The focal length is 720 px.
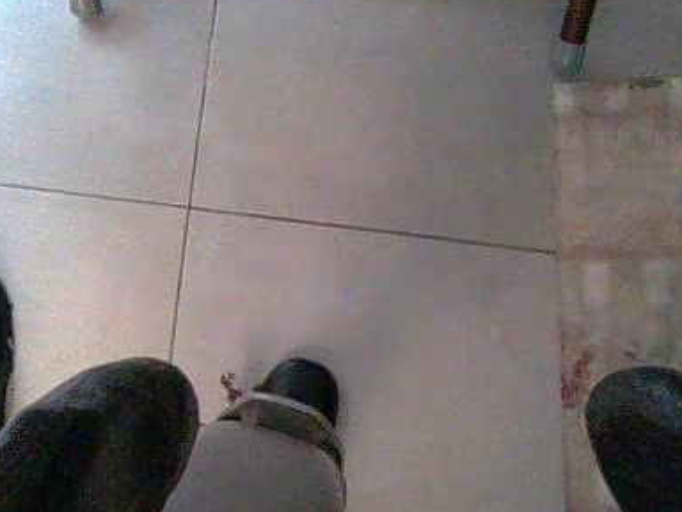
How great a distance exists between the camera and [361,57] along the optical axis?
2.061ft

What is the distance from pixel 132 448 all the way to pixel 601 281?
23.11 inches

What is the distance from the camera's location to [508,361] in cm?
61.3

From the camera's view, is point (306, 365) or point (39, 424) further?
point (306, 365)

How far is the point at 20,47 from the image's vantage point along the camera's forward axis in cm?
61.9

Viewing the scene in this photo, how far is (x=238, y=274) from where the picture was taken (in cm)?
61.2

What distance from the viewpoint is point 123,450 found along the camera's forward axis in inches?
3.13

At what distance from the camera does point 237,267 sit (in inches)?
24.11

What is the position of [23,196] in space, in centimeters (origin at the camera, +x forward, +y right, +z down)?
(61.5, -27.0, -5.0)

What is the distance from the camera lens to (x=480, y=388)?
24.11 inches

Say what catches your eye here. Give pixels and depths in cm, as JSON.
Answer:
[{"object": "tiled floor", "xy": [370, 157], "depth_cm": 61.6}]

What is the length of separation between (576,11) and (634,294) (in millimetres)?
237

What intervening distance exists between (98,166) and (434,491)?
1.308 ft

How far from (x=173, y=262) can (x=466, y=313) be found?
0.25 meters

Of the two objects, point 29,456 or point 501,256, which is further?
point 501,256

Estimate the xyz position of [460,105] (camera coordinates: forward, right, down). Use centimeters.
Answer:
(62.7, 10.2, -12.7)

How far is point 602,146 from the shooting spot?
24.82 inches
